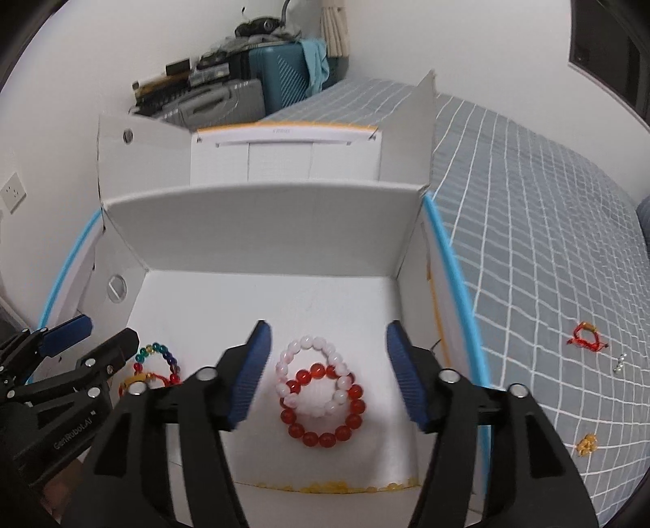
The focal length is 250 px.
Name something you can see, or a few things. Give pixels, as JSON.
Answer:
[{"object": "pale pink bead bracelet", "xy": [313, 345]}, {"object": "red bead bracelet", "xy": [325, 437]}, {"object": "checked grey bedcover", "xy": [549, 244]}]

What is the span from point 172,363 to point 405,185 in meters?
0.269

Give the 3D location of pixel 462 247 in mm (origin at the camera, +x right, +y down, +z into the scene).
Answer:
(179, -23, 309)

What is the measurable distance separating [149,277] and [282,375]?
0.220 metres

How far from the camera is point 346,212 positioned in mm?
204

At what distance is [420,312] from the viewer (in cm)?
19.0

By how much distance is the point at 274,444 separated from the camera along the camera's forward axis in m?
0.164

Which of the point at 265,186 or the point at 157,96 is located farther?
the point at 157,96

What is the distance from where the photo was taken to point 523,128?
25.66 inches

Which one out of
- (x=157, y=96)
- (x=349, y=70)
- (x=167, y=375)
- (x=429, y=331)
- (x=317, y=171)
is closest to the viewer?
(x=429, y=331)

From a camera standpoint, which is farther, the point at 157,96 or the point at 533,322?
the point at 157,96

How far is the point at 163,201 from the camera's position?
188mm

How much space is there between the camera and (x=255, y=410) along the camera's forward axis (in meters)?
0.183

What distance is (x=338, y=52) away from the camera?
2.492 feet

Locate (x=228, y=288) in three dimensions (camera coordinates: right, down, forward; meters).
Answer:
(-0.114, 0.026, 0.261)

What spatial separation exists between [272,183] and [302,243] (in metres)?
0.068

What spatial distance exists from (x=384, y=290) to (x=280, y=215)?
0.436 feet

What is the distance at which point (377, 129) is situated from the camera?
380 millimetres
